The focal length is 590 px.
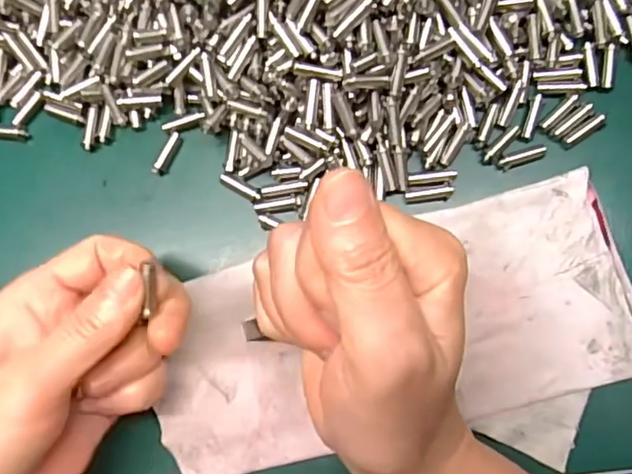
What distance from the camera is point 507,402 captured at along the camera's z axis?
0.806 ft

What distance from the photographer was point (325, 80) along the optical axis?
250mm

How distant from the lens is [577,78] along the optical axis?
0.262 meters

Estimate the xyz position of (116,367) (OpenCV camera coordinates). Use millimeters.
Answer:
(-72, 47, 214)

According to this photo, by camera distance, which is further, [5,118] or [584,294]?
[5,118]

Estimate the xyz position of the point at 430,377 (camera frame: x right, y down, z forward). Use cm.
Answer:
(3.0, 3.7, 15.8)

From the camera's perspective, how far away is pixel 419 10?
244 mm

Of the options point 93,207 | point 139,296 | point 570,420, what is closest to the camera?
point 139,296

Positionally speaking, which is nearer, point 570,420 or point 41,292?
point 41,292

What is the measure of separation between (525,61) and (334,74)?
0.289 ft

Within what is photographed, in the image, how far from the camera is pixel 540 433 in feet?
0.799

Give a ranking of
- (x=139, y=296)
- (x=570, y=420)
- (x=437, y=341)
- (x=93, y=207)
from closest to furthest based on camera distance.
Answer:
(x=437, y=341), (x=139, y=296), (x=570, y=420), (x=93, y=207)

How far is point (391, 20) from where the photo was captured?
244 millimetres

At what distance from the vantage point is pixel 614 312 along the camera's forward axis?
0.248 m

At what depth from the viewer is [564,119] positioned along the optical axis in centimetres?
26.0

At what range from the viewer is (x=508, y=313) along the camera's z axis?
0.251m

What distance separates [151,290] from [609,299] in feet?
0.605

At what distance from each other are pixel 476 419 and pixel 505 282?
2.26 inches

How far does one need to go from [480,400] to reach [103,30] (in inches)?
9.13

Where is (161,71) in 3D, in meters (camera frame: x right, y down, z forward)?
(-0.069, -0.074, 0.262)

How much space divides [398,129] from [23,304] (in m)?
0.163

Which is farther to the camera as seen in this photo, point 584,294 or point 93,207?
point 93,207

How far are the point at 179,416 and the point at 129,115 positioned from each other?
0.139 m
